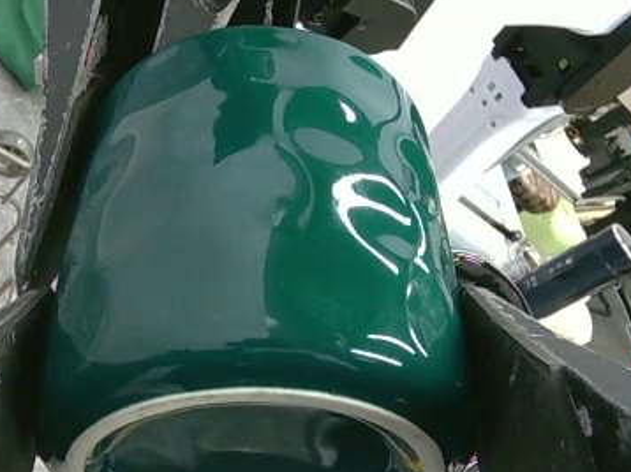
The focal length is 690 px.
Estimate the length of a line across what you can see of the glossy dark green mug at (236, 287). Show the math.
Real size ≈ 7.3 cm
Endpoints: (59, 293), (455, 280)
Apparent size = √((455 − 59)² + (293 − 280)²) = 396 px
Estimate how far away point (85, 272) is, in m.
0.124
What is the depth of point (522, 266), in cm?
111.9
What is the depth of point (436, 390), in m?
0.112
